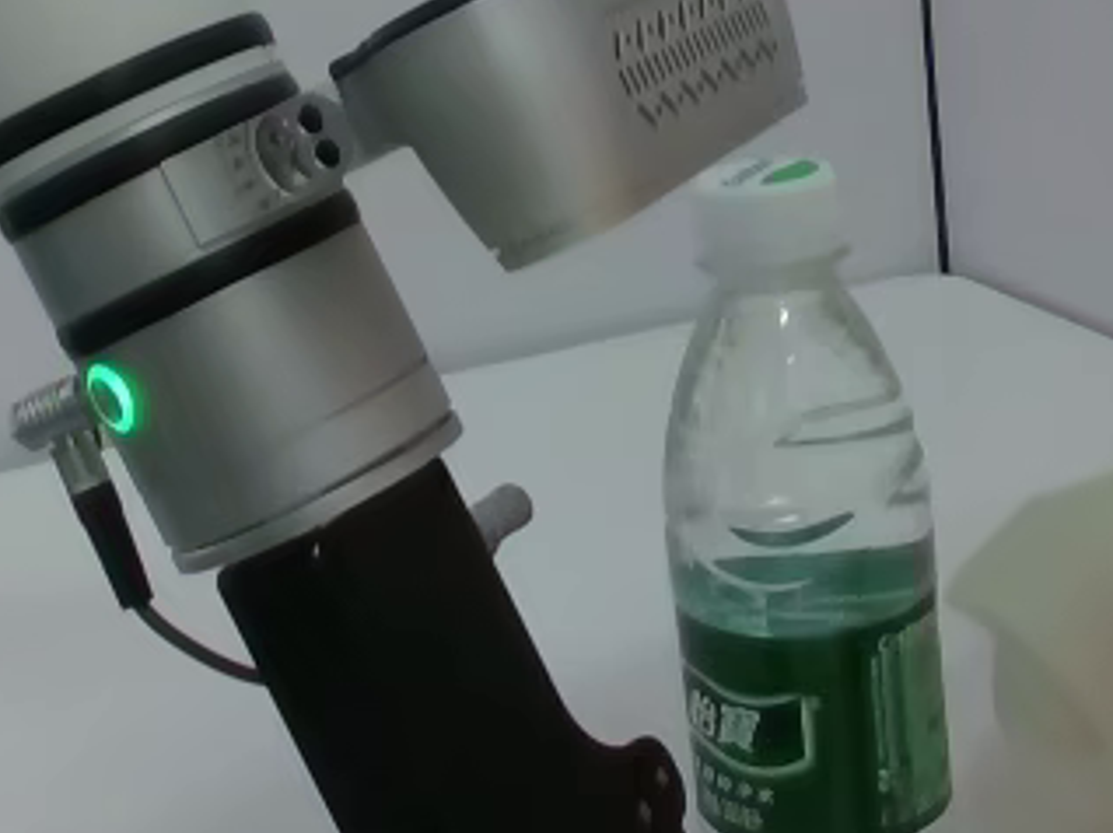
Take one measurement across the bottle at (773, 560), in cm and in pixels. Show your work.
Real size ≈ 5.6 cm
Opposite edges: (674, 568), (932, 549)
Size in the image = sqrt((932 - 674)^2 + (568 - 549)^2) = 259 px
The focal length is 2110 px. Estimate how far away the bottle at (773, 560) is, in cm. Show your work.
Depth = focal length * real size / size in the image = 2110 * 5.6 / 259 = 45.6 cm
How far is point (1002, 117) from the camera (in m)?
0.927
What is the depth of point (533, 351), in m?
0.957
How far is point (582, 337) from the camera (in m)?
0.963
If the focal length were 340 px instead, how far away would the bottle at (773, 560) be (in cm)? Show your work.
Depth = focal length * real size / size in the image = 340 * 5.6 / 259 = 7.4 cm
